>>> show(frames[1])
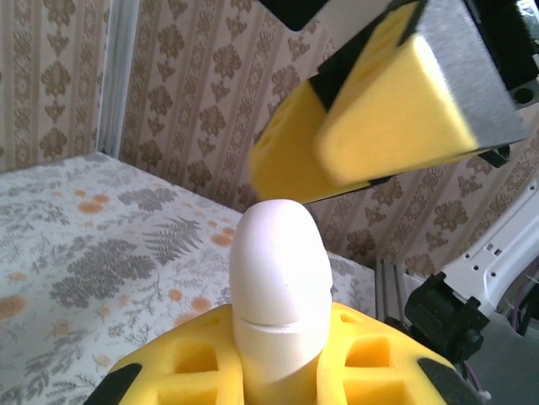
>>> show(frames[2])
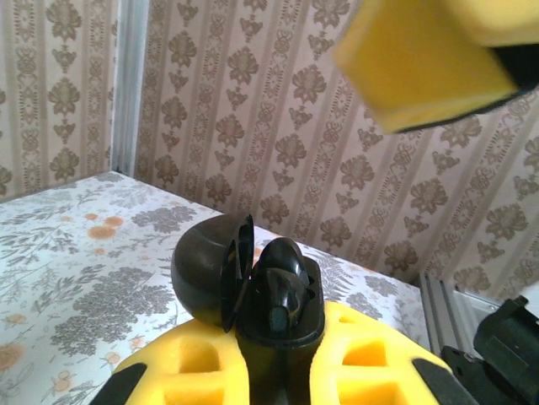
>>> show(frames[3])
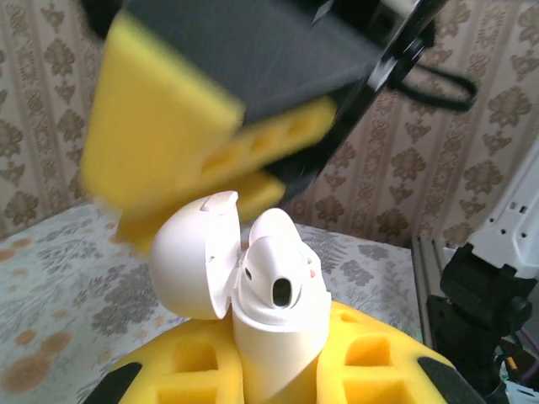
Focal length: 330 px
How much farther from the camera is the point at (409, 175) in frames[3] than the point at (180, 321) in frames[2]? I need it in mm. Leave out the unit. 272
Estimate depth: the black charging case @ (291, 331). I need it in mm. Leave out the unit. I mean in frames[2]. 69
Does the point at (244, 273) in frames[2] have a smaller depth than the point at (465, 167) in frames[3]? yes
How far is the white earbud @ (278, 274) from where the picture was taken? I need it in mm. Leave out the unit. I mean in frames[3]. 60
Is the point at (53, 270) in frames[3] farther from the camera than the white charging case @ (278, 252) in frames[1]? yes
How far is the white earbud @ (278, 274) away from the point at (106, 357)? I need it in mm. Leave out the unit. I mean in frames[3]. 413
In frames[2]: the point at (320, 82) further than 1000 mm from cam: no
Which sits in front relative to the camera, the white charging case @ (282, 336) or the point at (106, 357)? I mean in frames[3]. white charging case @ (282, 336)
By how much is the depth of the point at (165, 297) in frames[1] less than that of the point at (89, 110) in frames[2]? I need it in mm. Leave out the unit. 236
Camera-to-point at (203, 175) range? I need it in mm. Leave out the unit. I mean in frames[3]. 76
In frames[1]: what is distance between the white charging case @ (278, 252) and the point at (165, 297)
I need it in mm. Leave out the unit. 433
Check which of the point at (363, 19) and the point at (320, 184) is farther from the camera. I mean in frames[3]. point at (320, 184)
